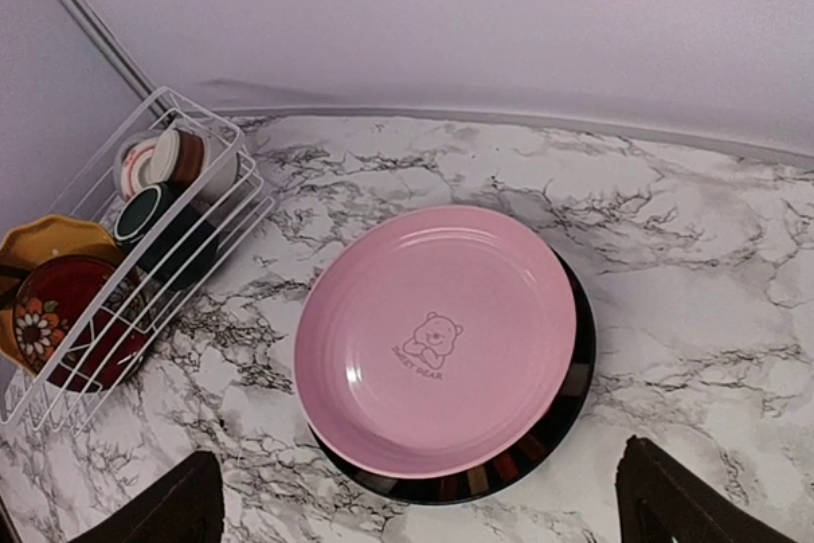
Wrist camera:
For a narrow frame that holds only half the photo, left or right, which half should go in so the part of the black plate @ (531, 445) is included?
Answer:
Right
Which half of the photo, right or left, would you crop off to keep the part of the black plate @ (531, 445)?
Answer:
Left
